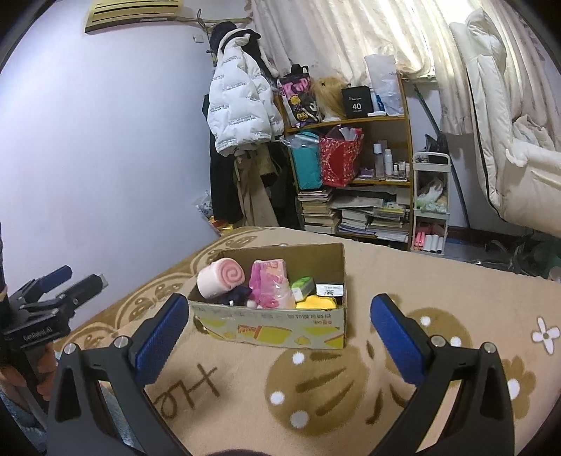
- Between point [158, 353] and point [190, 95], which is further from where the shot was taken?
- point [190, 95]
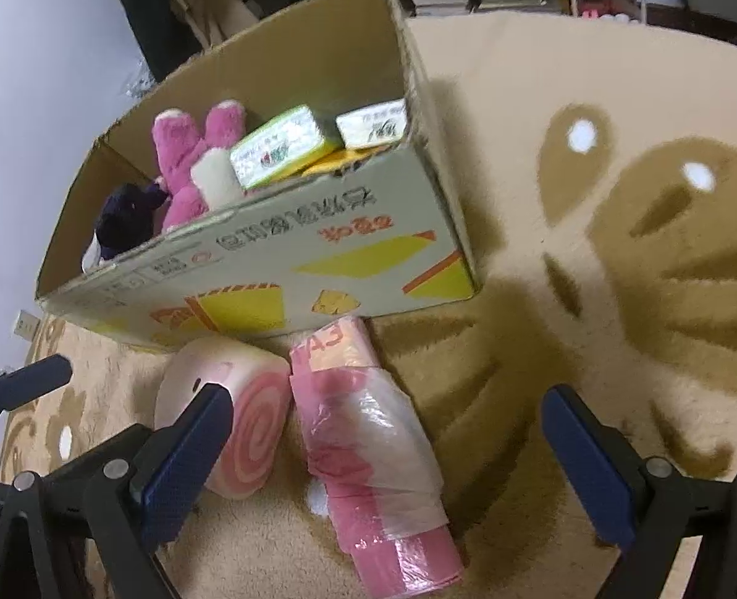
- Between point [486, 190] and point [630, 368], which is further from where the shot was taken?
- point [486, 190]
